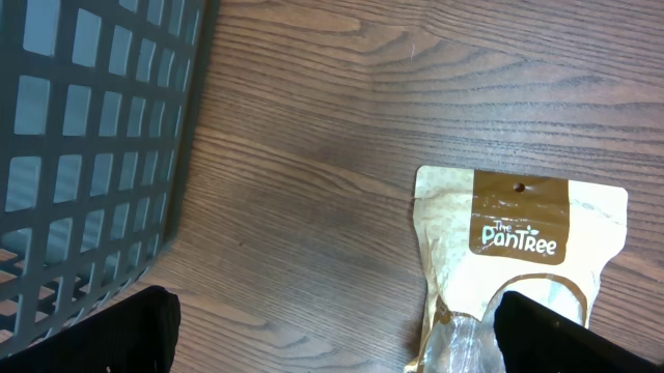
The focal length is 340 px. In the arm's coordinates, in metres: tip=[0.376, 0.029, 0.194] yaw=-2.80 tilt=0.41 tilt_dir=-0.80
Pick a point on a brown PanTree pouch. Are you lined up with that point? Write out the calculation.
Brown PanTree pouch: pixel (522, 233)
Where the gripper would land: (374, 207)
Gap right in the picture ≈ 0.110 m
Gap up in the picture ≈ -0.012 m
Picture right, in the arm's axes = (cos(yaw), sin(yaw)) = (cos(-2.80), sin(-2.80)) = (-0.942, -0.335)
Picture up, in the arm's axes = (-sin(yaw), cos(yaw)) = (0.335, -0.942)
Move = gap right × picture right + gap up × picture up = 0.110 × (-0.942, -0.335) + (-0.012) × (0.335, -0.942) = (-0.108, -0.026) m
Goal = tip + move = (0.376, 0.029) + (-0.108, -0.026) = (0.268, 0.003) m
Distance to move = √((-0.108)² + (-0.026)²) = 0.111 m
Lined up (within 0.02 m)? 0.111 ≥ 0.02, so no
